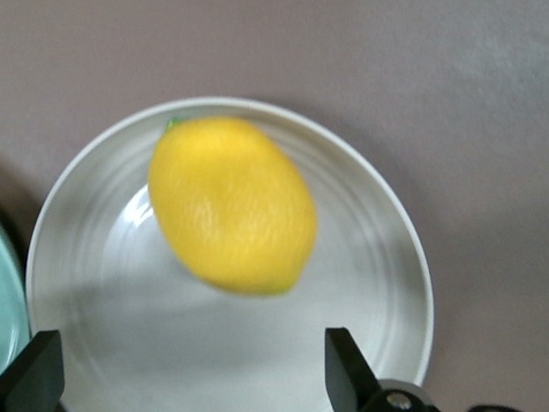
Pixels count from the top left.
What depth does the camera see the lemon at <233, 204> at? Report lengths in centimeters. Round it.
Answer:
About 17 cm from the camera.
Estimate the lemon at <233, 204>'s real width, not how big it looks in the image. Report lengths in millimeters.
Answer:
About 67 mm, judging by the image.
